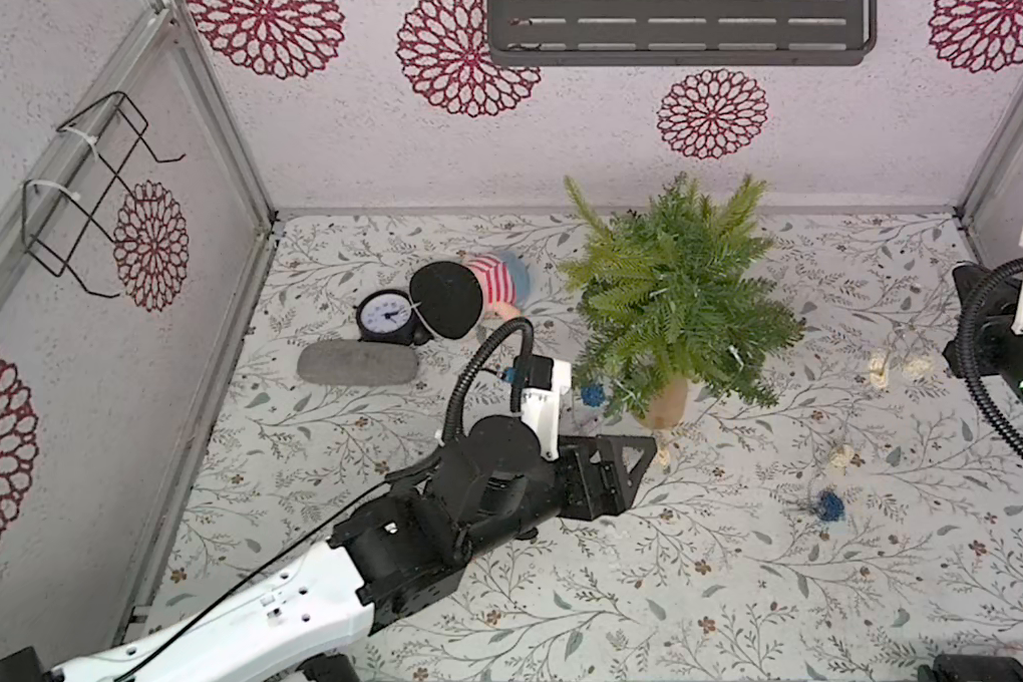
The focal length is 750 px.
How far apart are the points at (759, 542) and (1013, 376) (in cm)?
41.0
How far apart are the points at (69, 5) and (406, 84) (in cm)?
41.0
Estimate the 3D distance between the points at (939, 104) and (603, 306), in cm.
70.8
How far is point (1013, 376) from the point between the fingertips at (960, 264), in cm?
12.9
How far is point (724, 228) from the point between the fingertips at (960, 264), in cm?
22.8
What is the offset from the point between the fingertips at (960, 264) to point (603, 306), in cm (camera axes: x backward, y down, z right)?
-7.9, 4.0, -31.9
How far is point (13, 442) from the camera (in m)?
0.739
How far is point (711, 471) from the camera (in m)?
0.951
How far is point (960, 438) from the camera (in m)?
0.982
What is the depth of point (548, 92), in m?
1.105
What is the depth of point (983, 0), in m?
1.003
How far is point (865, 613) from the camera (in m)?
0.842
